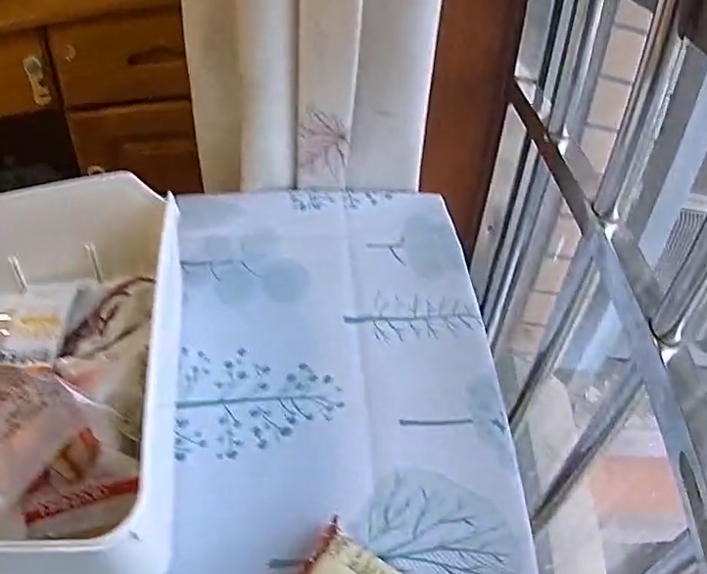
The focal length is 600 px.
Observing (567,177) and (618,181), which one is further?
(567,177)

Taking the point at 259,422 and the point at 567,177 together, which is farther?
the point at 567,177

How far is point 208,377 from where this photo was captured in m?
0.350

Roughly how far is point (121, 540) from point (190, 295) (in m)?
0.229

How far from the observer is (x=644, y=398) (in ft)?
1.148

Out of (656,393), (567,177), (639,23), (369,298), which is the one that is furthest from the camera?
(639,23)

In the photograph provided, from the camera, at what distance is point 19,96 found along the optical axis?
834 mm

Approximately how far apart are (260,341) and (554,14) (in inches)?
16.80

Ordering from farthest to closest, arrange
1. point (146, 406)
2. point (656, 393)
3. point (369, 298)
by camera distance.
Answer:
1. point (369, 298)
2. point (656, 393)
3. point (146, 406)

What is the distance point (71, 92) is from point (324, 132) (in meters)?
0.610

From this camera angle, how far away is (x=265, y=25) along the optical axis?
382 mm

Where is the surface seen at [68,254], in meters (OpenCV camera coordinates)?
(-0.194, -0.030, 0.381)

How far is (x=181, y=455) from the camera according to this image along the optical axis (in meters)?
0.311

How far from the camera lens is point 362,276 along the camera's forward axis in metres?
0.423

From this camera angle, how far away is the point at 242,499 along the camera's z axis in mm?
294

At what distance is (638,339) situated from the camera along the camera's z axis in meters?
0.332

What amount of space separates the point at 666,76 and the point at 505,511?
0.911 feet

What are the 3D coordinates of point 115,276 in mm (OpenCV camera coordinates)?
(-166, -12, 401)

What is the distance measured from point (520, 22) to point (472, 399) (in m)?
0.387

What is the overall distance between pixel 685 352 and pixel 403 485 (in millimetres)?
182

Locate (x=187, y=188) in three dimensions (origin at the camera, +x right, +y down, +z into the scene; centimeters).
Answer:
(-27.6, -17.6, 99.2)

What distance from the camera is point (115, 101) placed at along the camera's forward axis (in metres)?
0.870

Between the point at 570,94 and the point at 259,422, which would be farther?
the point at 570,94
